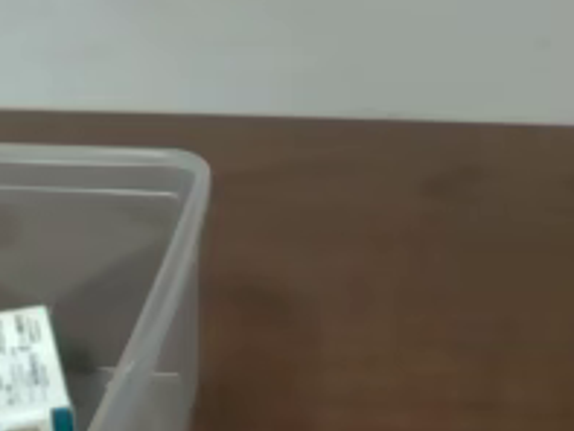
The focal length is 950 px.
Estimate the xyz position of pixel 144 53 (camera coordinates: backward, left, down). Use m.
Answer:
(-0.618, 0.093, -0.104)

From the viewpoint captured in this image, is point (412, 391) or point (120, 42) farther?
point (120, 42)

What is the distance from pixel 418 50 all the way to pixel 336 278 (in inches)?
7.84

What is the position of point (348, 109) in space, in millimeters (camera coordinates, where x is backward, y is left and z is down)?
(-619, -39, -68)

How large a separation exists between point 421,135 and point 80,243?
0.292m

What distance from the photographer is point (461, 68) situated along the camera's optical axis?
597mm

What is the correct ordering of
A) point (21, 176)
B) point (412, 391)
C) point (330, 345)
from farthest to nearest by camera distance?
point (330, 345), point (412, 391), point (21, 176)

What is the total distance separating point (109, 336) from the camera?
0.392 m

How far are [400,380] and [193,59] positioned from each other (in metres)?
0.303

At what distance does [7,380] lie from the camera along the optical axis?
329 mm

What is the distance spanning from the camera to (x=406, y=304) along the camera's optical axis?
0.435m

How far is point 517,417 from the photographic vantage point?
36.5 cm

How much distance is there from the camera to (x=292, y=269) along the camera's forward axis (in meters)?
0.462

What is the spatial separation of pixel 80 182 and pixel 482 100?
328 mm

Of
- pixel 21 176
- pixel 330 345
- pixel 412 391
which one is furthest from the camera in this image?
pixel 330 345

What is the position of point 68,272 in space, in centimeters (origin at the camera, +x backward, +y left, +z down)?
(-37.7, 8.8, 2.3)

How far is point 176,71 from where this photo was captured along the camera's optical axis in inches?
24.47

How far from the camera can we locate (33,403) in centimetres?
31.8

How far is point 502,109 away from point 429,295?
20.6cm

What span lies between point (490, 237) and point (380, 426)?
0.160 m

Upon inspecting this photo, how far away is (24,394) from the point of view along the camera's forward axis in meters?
0.321

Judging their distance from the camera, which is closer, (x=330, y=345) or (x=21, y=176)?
(x=21, y=176)
